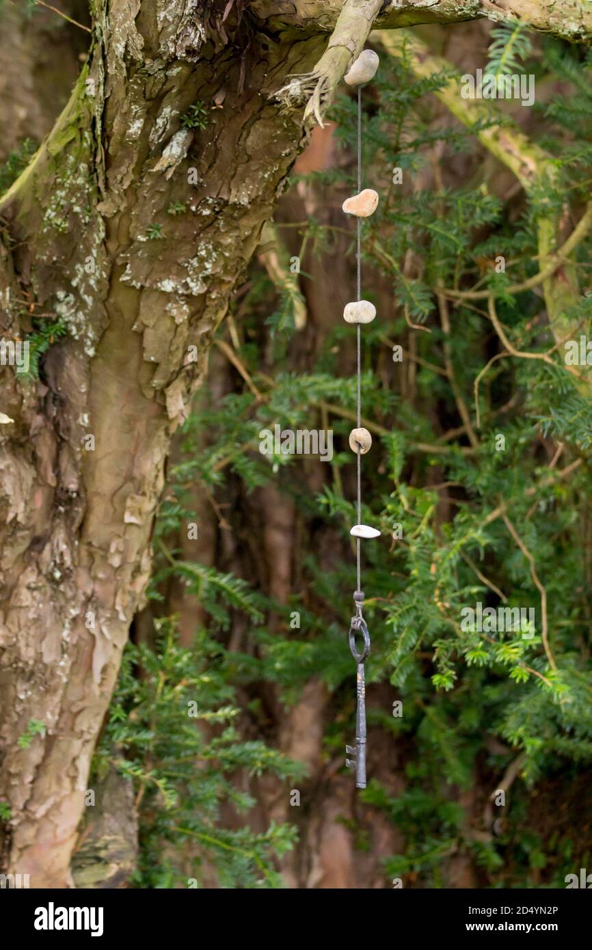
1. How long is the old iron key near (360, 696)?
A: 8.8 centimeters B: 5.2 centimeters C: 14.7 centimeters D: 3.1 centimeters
C
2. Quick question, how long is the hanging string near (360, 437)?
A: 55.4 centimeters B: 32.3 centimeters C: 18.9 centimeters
A
